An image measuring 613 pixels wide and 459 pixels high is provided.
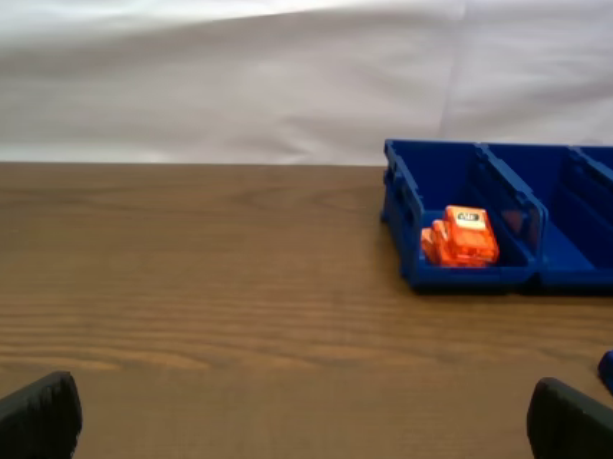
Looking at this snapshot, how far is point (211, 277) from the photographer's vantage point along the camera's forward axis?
1.336 feet

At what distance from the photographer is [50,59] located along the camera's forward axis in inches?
21.30

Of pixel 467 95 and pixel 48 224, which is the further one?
pixel 467 95

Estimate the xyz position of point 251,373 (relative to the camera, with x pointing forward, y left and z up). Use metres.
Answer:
(0.316, 0.038, -0.099)

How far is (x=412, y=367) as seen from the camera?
1.077 feet

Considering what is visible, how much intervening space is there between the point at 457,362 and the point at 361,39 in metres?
0.379

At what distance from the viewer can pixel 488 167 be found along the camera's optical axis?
17.66 inches

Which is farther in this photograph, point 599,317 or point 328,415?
point 599,317

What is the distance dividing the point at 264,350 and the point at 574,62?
512 mm

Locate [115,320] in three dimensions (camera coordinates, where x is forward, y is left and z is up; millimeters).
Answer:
(355, 148, -71)

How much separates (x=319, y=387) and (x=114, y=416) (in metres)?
0.131

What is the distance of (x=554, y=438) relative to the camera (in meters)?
0.083

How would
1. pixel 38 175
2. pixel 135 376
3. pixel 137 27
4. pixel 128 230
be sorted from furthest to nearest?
pixel 38 175 > pixel 137 27 > pixel 128 230 > pixel 135 376

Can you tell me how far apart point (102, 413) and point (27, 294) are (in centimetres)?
15.1

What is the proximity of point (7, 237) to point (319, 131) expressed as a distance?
36.9 centimetres

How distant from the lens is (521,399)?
308 mm

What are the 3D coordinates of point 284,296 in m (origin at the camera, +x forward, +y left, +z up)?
(0.388, 0.018, -0.056)

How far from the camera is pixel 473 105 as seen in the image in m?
0.587

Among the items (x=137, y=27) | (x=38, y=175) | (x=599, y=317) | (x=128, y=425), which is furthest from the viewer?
(x=38, y=175)

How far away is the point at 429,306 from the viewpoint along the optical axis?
0.385 metres

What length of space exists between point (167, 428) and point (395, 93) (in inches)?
17.91

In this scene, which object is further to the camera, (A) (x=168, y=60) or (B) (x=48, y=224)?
(A) (x=168, y=60)

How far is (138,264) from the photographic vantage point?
0.418m
